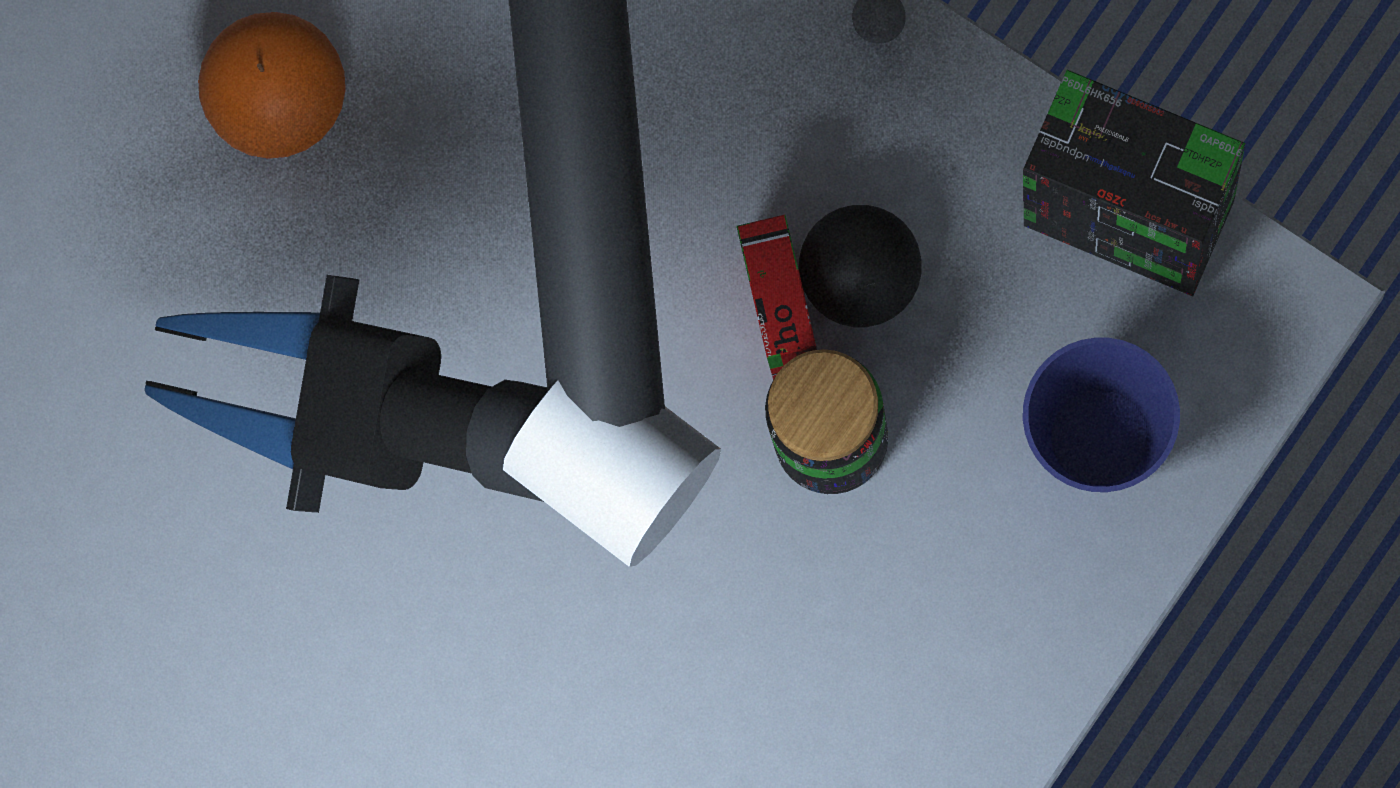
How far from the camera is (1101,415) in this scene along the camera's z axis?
2796 mm

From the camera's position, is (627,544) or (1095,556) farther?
(1095,556)

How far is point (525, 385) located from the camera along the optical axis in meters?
2.52

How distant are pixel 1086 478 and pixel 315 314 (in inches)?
17.87

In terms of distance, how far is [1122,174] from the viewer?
8.752 feet

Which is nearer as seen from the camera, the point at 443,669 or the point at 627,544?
the point at 627,544

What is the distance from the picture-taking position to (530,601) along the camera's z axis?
2803 mm

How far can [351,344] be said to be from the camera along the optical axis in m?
2.57

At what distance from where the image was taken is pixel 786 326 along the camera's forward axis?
2.74m

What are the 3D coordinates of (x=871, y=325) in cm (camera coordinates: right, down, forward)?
(9.3, -3.7, 278.4)

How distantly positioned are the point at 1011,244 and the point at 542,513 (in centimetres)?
29.6

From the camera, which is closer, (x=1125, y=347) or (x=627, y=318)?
(x=627, y=318)

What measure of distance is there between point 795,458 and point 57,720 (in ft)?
1.44

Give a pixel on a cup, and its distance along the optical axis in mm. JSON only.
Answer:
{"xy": [1101, 414], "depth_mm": 2797}

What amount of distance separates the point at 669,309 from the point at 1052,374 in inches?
8.81

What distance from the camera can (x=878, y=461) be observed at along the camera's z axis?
2.78 m

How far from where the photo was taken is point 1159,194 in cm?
266.5

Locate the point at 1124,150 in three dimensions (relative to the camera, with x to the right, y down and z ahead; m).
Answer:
(0.220, -0.126, 2.670)

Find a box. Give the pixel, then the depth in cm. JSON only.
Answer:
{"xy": [1130, 182], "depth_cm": 266.7}
